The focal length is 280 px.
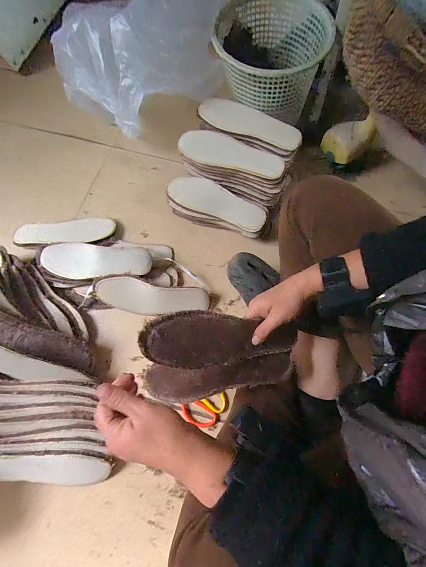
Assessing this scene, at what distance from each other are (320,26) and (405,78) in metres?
0.347

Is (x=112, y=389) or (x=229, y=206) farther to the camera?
(x=229, y=206)

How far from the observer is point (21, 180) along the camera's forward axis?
2.790 feet

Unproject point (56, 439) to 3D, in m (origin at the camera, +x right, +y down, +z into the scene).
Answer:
(-0.289, 0.299, 0.553)

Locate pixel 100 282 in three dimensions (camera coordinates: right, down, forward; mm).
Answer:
(-236, 0, 630)

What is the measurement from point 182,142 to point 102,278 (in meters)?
0.346

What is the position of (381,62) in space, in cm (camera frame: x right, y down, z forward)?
(25.4, -32.7, 39.0)

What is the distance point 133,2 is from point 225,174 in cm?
32.9

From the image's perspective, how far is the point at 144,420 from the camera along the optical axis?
0.289m

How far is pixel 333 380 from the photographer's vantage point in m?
0.477

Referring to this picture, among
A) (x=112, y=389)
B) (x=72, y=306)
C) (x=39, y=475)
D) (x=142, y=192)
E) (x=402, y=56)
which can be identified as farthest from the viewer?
(x=142, y=192)

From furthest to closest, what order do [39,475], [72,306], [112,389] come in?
[72,306], [39,475], [112,389]

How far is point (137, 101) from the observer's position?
0.598 m

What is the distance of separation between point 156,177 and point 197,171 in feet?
0.506

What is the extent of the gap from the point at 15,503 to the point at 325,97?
115.4cm

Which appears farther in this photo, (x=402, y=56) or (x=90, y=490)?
(x=90, y=490)

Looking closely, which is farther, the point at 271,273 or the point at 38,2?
the point at 38,2

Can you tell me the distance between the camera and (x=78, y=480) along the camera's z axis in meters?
0.556

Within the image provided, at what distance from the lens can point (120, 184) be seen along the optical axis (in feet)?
2.588

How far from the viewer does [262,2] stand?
0.616m

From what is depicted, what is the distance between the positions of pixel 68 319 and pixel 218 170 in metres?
0.474

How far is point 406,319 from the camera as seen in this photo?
0.710ft

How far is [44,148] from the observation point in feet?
2.747
